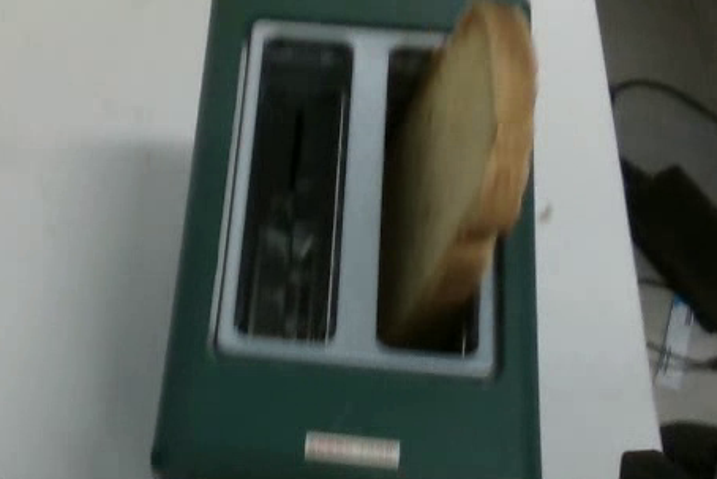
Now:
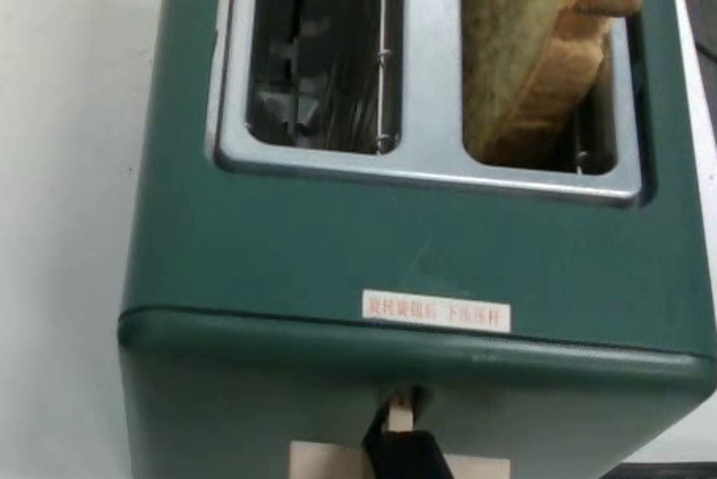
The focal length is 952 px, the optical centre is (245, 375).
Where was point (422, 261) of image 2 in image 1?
[345, 417]
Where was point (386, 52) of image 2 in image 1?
[333, 263]
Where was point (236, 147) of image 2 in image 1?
[226, 341]
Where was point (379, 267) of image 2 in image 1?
[317, 421]
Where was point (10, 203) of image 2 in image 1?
[78, 316]
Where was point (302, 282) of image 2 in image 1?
[267, 431]
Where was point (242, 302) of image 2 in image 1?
[228, 444]
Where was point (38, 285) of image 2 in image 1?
[98, 381]
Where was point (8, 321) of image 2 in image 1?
[76, 409]
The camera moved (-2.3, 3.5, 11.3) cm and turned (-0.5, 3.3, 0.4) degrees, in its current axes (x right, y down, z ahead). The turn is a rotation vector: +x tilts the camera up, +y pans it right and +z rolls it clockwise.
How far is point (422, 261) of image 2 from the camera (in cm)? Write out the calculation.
Same point in image 1: (345, 417)
Lens distortion: small
With the camera's turn undone = (345, 417) rotated by (0.5, -3.3, -0.4) degrees = (290, 408)
Disparity in y = 408 - 261 = 147 px
Pixels from centre = 408 - 375 = 33 px
Depth = (focal length * move down - pixels from centre * move ahead) / disparity = (952 * 3.5 - 33 * 11.3) / 147 = (3332 - 372.9) / 147 = 2959.1 / 147 = 20.1 cm
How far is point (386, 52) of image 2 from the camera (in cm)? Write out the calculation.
Same point in image 1: (333, 263)
Lens distortion: small
With the camera's turn undone = (333, 263) rotated by (0.5, -3.3, -0.4) degrees = (277, 255)
Disparity in y = 255 - 52 = 203 px
Pixels from centre = 255 - 375 = -120 px
Depth = (focal length * move down - pixels from centre * move ahead) / disparity = (952 * 3.5 - (-120) * 11.3) / 203 = (3332 - (-1356)) / 203 = 4688 / 203 = 23.1 cm
